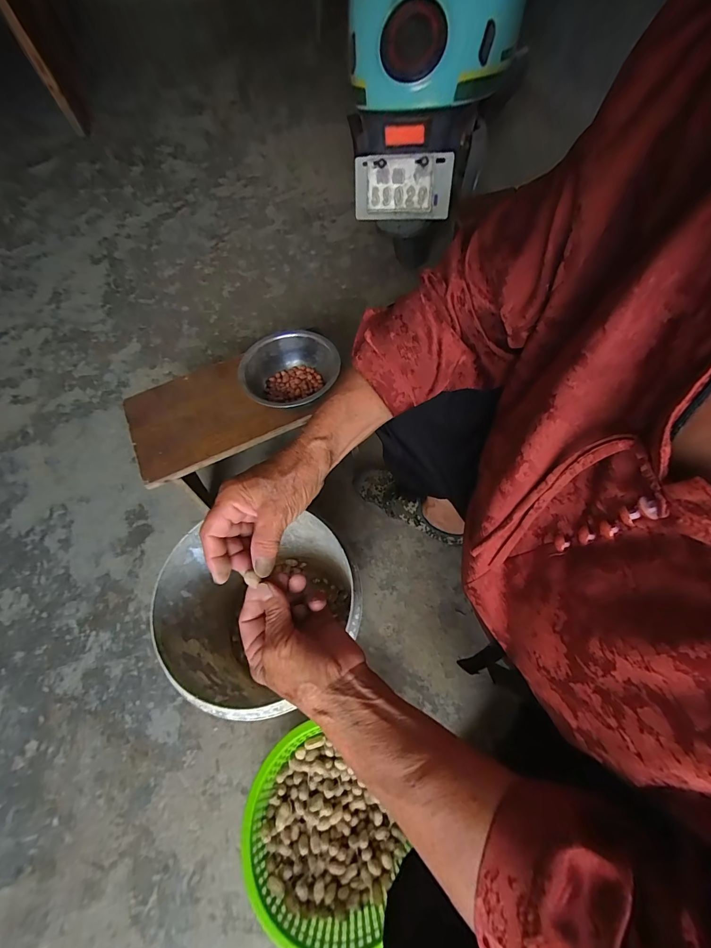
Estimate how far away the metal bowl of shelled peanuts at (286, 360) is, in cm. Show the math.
Edges: (238, 367), (341, 367)
Physical size: about 17.4 cm
Apparent size = 341 - 238 = 103 px
Focal length: about 370 px
Distance from the camera = focal length * physical size / apparent size = 370 * 17.4 / 103 = 62.5 cm
